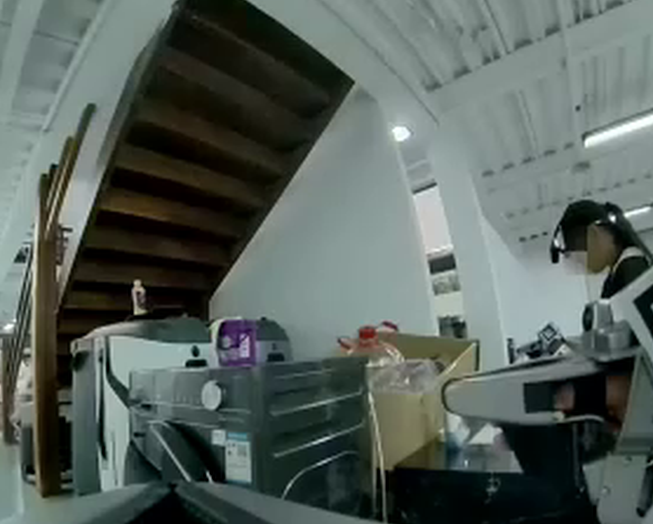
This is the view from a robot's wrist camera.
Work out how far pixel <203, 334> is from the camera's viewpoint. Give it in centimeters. ~154.1 cm
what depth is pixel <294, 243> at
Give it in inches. ~97.3 in
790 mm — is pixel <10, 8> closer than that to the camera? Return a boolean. False
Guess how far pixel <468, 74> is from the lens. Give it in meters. ~2.566 m
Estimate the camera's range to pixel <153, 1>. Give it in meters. ~1.278 m
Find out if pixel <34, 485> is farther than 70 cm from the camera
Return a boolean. True
